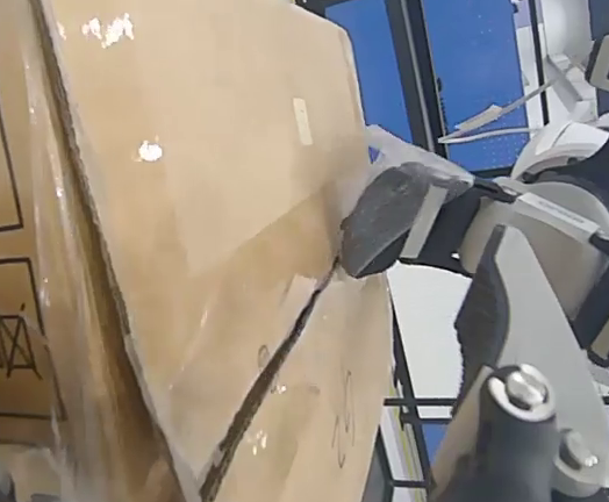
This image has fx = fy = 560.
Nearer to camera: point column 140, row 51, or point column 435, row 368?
I'd say point column 140, row 51.
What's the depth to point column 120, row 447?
Maybe 9.1 cm.
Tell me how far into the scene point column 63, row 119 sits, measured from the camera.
Approximately 8.4 cm.
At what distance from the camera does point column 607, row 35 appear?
It's roughly 23.4 cm from the lens.
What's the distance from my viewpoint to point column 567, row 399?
About 9.5 cm.
